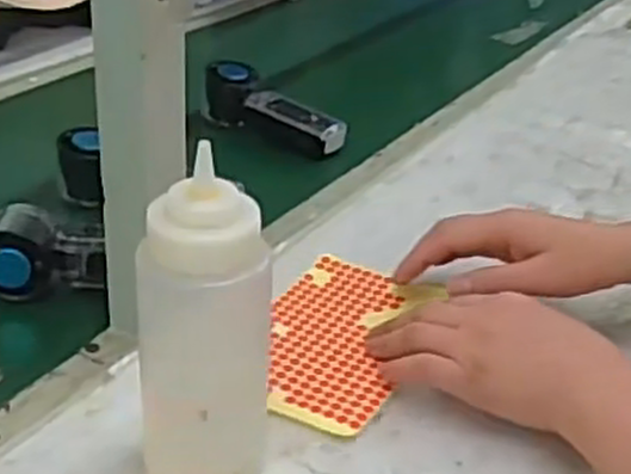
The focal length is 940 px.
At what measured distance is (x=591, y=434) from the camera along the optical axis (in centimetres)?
52.0

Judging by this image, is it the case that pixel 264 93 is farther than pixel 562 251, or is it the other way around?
pixel 264 93

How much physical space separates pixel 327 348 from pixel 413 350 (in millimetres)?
79

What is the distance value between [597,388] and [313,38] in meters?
1.28

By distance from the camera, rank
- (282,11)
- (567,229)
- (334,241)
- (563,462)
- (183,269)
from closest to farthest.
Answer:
(183,269)
(563,462)
(567,229)
(334,241)
(282,11)

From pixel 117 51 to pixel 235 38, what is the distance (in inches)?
40.01

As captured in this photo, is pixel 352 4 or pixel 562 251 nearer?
pixel 562 251

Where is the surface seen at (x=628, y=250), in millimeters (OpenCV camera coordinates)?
(214, 9, 659)

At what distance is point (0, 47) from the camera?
48.18 inches

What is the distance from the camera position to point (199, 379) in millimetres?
474

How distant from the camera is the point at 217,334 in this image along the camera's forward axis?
47.2 cm

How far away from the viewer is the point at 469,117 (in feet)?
3.53

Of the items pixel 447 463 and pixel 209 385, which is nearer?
pixel 209 385

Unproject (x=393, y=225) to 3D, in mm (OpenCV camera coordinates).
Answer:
(67, -10, 823)

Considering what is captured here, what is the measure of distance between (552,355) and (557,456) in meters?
0.06

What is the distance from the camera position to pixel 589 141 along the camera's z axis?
102.7 centimetres

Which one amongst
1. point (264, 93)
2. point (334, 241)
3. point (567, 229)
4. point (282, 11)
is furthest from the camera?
point (282, 11)

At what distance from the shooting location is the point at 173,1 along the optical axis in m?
0.56

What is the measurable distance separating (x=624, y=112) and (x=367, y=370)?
0.62 m

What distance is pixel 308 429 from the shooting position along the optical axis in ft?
1.87

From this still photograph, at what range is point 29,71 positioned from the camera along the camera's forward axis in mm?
1151

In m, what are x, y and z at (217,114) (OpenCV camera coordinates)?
(-0.108, -0.136, 1.038)

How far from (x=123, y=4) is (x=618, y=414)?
0.36m
